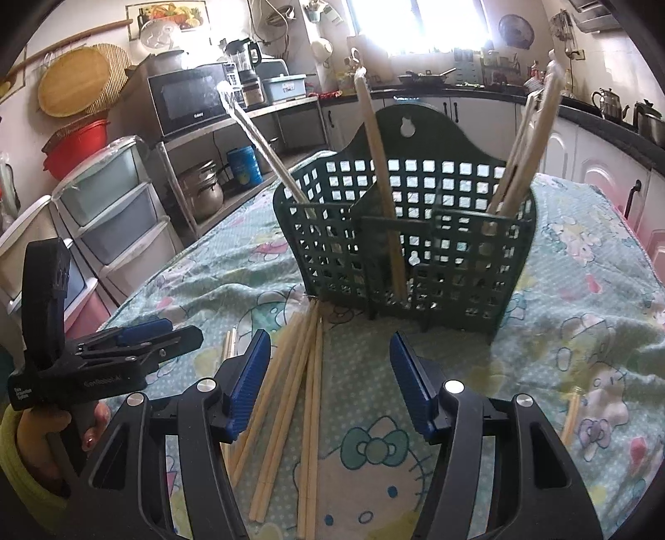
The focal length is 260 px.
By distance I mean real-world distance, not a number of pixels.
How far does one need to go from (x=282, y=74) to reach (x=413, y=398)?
1.692 meters

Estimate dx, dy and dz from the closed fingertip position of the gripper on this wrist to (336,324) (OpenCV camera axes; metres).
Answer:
(0.004, 0.008, 0.092)

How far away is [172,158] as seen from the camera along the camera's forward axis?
40.54 inches

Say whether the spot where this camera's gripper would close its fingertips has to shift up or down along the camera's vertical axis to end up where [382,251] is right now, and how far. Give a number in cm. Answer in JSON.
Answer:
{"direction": "up", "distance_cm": 5.2}

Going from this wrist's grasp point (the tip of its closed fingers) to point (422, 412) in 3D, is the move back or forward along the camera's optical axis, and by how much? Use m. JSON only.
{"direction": "back", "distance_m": 0.060}

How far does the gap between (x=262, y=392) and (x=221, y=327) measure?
0.319ft

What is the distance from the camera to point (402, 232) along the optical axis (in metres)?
0.153

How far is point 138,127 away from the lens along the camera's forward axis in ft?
2.150

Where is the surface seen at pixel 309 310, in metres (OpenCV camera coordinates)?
(-0.020, 0.035, 0.237)

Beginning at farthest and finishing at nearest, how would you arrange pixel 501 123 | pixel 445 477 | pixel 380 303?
pixel 501 123
pixel 380 303
pixel 445 477

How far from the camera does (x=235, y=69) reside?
0.841 metres

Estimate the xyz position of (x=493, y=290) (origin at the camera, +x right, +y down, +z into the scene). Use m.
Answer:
(0.111, 0.011, 0.147)

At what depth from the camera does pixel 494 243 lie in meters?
0.127

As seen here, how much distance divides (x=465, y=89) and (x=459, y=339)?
1.629 metres

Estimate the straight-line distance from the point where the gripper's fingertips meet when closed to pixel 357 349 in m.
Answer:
0.074

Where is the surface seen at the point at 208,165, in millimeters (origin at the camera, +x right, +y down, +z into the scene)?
(-471, -415, 841)

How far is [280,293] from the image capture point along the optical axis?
0.863 ft

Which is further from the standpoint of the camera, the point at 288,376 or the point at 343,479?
the point at 288,376

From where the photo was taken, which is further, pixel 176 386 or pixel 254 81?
pixel 254 81

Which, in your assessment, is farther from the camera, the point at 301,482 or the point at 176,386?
the point at 176,386

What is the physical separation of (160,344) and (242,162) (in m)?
1.076

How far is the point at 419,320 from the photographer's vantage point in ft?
0.663

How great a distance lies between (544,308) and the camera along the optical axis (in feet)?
0.550

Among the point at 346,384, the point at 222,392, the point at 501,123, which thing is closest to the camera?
the point at 222,392

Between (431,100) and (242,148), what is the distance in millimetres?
1097

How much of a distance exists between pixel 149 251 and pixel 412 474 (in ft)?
3.057

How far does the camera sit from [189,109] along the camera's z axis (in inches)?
28.16
